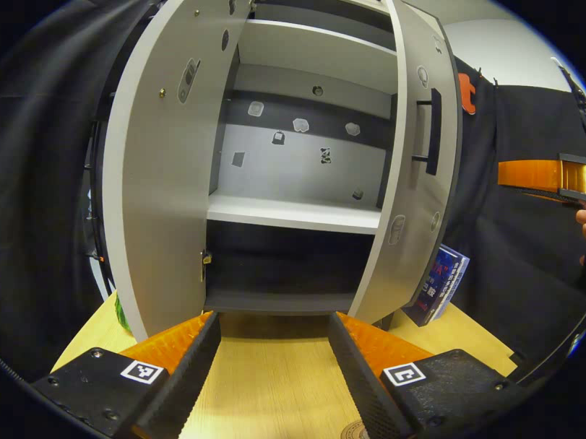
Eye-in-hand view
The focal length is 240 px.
[request] What's the z-distance of point 248,131 from the camera? [inches] A rough figure will do.
[reply] 23 in
[request] State how much farther from the camera point 355,217 is than the worktop @ 264,387. [inches] A rough figure will do.
[reply] 7 in
[request] Tell me how far into the scene point 133,268 sits, measured from the camera. [inches] A rough figure will do.
[reply] 5 in
[request] point 339,350 vs point 368,230, which is further away
[reply] point 368,230
